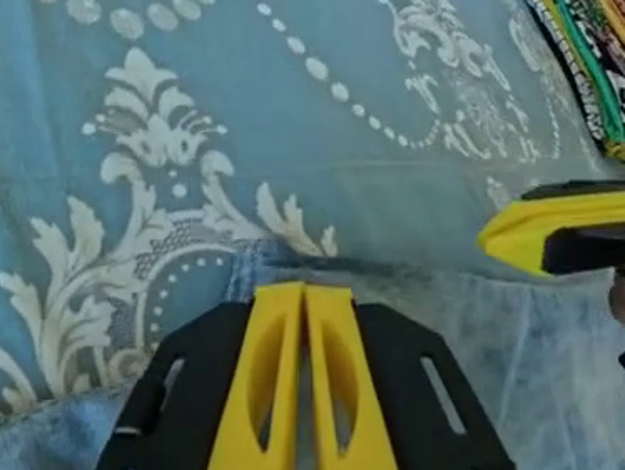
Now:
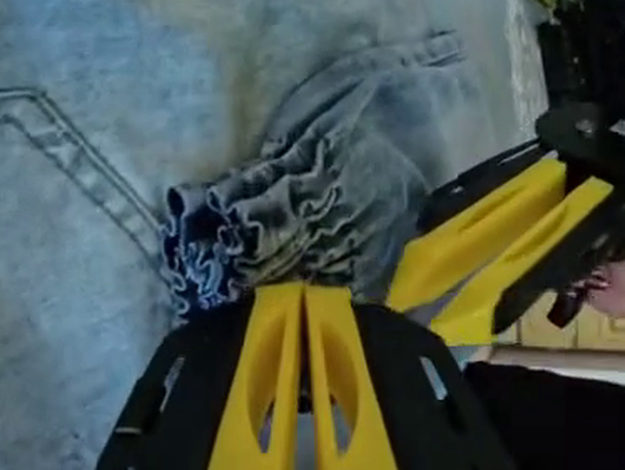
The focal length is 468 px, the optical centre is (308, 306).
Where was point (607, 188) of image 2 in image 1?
moved
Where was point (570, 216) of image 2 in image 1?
moved
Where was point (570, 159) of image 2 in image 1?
moved
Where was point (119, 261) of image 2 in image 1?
out of view
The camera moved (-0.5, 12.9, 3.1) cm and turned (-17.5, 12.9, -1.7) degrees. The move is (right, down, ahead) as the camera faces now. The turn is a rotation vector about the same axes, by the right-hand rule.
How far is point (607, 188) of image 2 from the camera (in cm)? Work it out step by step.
In image 1: it moved, so can't triangulate
Depth ≈ 17.4 cm
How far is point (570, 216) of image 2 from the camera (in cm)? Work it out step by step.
In image 1: it moved, so can't triangulate
Depth ≈ 16.4 cm
